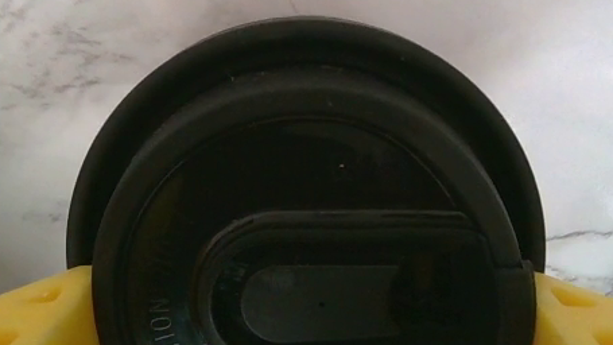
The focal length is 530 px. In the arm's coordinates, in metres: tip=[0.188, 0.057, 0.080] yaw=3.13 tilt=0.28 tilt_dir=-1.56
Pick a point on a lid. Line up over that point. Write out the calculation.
Lid: pixel (317, 174)
Going straight down, the gripper lands at: (305, 299)
Offset right in the image ≈ 0.002 m
Offset up in the image ≈ 0.024 m
Image right, in the arm's axes = (cos(yaw), sin(yaw)) = (cos(3.13), sin(3.13)) = (-1.000, 0.012)
Image up, in the arm's axes = (-sin(yaw), cos(yaw)) = (-0.012, -1.000)
Move = offset right · image right + offset up · image up = 0.002 · (-1.000, 0.012) + 0.024 · (-0.012, -1.000) = (-0.002, -0.024) m
New position = tip + move = (0.188, 0.057) + (-0.002, -0.024) = (0.186, 0.033) m
Distance to move = √((-0.002)² + (-0.024)²) = 0.024 m
Lined up to begin with (within 0.02 m)? 0.024 ≥ 0.02, so no
